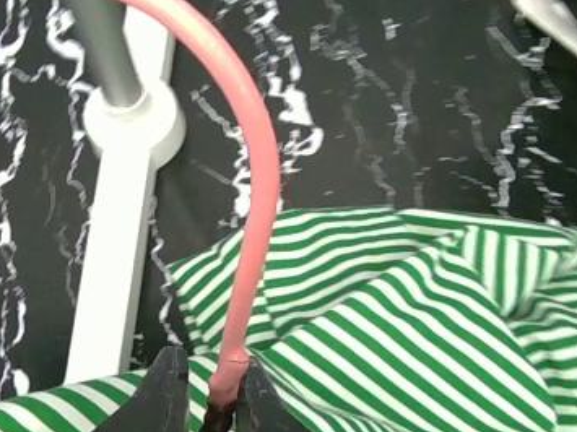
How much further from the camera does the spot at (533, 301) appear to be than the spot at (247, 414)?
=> Approximately 22.5 centimetres
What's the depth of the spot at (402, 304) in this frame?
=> Approximately 31.4 centimetres
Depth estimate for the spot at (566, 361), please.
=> Approximately 31.4 centimetres
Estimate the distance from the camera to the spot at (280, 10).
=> Approximately 44.4 centimetres
